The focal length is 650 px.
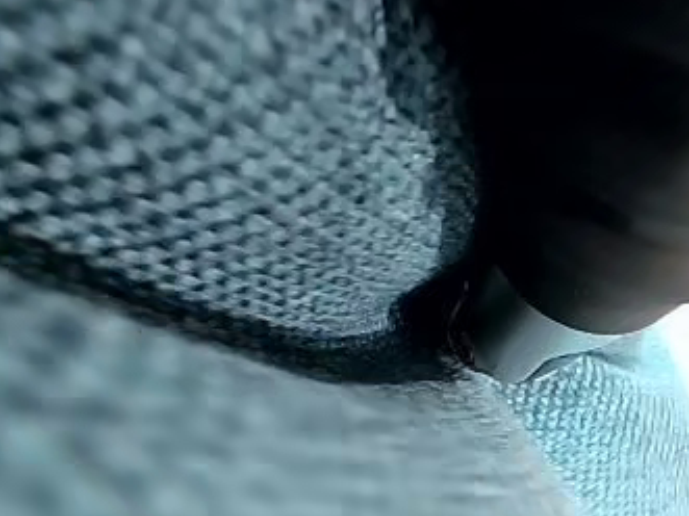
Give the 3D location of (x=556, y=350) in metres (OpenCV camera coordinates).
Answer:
(0.028, 0.012, 0.085)

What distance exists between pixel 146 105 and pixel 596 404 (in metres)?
0.080

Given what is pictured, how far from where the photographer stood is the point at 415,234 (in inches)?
2.83

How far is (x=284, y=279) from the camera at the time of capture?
0.067m

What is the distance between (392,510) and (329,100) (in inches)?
1.60

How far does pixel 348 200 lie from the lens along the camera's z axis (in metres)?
0.066

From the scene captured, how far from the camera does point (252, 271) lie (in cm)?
6.5

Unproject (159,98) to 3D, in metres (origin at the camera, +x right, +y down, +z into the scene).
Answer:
(-0.015, -0.013, 0.055)

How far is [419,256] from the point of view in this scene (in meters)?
0.074

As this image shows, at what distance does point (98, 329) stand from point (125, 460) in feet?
0.037

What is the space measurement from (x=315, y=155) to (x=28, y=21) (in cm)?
2.5

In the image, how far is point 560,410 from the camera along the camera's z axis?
98 mm

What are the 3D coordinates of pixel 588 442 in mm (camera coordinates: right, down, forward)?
(37, 28, 97)

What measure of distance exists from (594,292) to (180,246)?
44 millimetres

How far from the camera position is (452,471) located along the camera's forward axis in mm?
74

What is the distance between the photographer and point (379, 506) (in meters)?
0.064

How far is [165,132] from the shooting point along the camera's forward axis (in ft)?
0.182
